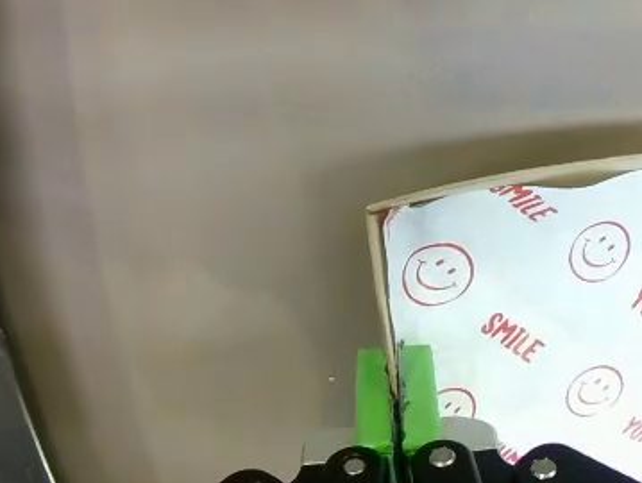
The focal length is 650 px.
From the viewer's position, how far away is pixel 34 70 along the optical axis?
0.514 feet

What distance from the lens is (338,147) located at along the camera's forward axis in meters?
0.160

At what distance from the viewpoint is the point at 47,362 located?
18.4cm

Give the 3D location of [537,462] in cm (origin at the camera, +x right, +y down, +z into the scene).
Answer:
(3.5, 3.8, 10.0)

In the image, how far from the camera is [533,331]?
6.50 inches

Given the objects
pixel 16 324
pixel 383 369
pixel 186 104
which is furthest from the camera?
pixel 16 324

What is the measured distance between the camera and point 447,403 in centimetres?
17.1

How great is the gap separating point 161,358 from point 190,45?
3.44 inches

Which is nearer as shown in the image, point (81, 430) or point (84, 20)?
point (84, 20)

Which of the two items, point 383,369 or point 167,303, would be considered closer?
point 383,369

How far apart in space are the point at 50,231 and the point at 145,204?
0.100ft

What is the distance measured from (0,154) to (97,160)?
1.18 inches

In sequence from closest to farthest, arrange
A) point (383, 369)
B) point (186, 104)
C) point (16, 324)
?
point (383, 369), point (186, 104), point (16, 324)

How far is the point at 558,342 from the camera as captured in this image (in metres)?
0.166

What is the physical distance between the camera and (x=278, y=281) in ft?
0.565

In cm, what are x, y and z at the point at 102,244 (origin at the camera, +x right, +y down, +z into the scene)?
(-6.0, 0.2, 17.1)

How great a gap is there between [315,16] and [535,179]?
0.066 metres

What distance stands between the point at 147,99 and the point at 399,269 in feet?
0.252

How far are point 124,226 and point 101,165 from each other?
0.057 ft

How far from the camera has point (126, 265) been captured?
0.567 feet

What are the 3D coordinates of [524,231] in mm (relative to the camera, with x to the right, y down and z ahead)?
(51, -2, 159)

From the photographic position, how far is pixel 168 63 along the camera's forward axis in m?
0.155

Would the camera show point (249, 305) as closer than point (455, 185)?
No
